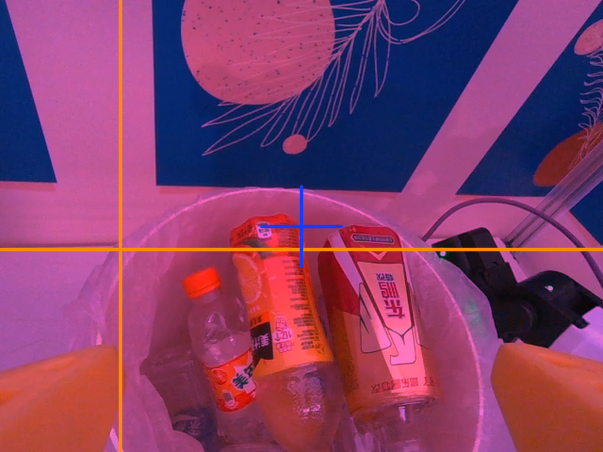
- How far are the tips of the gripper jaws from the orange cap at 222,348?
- 22.0 centimetres
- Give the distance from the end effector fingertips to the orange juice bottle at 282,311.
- 18.6 centimetres
